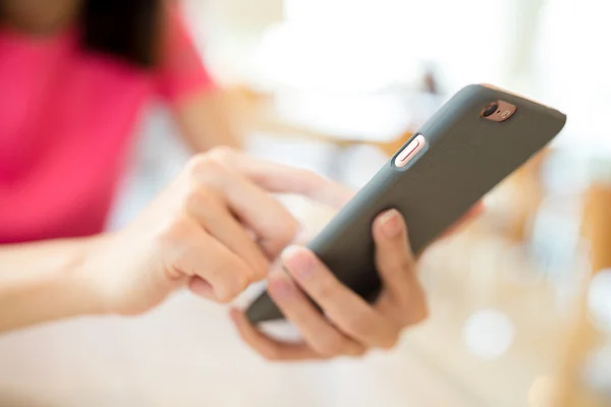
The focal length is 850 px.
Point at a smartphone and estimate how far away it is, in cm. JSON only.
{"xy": [433, 182], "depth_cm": 30.4}
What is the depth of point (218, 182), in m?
0.32
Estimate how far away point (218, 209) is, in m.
0.32
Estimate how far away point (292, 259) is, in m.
0.31
